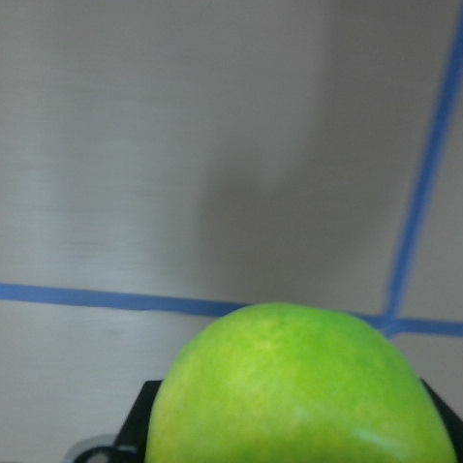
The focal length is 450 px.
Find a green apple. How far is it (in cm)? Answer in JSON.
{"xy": [282, 383], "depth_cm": 11.0}
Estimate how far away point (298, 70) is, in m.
0.225
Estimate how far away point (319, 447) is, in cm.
10.2
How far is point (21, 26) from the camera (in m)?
0.213
